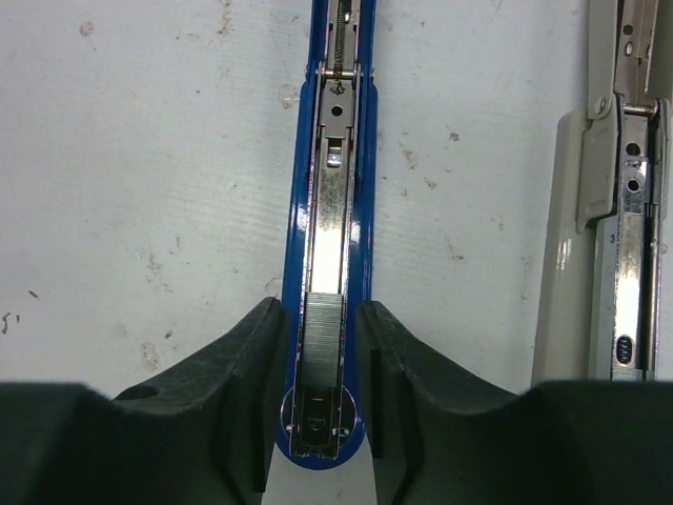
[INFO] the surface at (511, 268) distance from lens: 0.18m.
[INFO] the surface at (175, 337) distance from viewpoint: 0.18m.
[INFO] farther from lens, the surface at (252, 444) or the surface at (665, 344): The surface at (665, 344).
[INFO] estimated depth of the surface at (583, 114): 0.18m.
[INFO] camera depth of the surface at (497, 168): 0.19m.
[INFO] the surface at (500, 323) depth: 0.18m.
